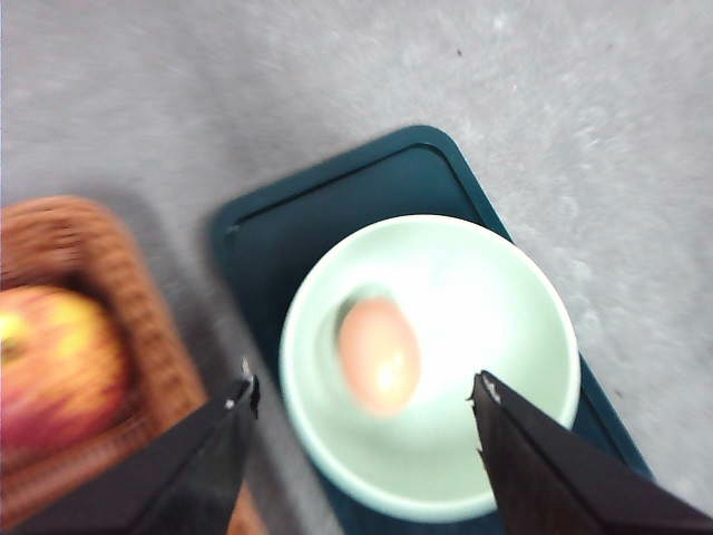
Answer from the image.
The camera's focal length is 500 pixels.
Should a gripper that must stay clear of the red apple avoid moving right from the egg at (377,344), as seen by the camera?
no
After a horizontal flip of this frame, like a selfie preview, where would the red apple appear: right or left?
right
